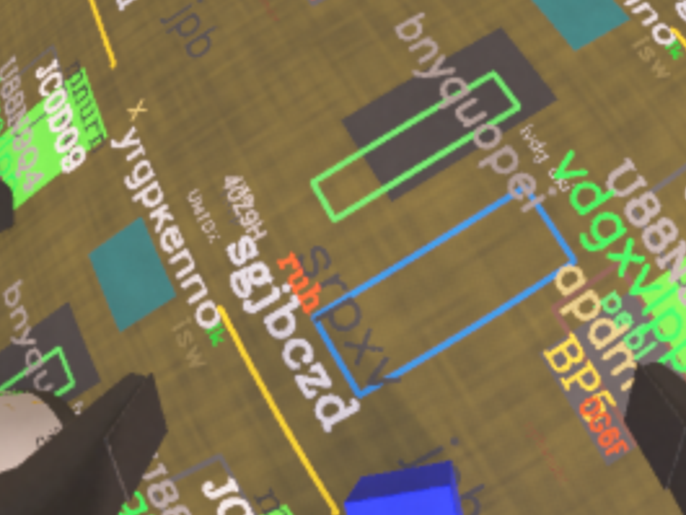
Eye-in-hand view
<question>Checking: how far is the spot at pixel (159, 459) from my camera right now? Reply in plain English.</question>
<answer>Around 0.227 m.</answer>
<question>Checking: how far is the spot at pixel (601, 97) from my camera right now? Reply in plain English.</question>
<answer>Around 0.209 m.</answer>
<question>Checking: how far is the spot at pixel (283, 234) from my camera right now? Reply in plain English.</question>
<answer>Around 0.229 m.</answer>
<question>Checking: how far is the spot at pixel (239, 213) from my camera right now? Reply in plain English.</question>
<answer>Around 0.234 m.</answer>
<question>Checking: how far is the spot at pixel (635, 324) from my camera right now? Reply in plain English.</question>
<answer>Around 0.195 m.</answer>
<question>Checking: how far is the spot at pixel (368, 102) from my camera right now? Reply in plain English.</question>
<answer>Around 0.229 m.</answer>
<question>What's the distance to the spot at pixel (524, 208) from the camera position? Reply in plain English.</question>
<answer>Around 0.210 m.</answer>
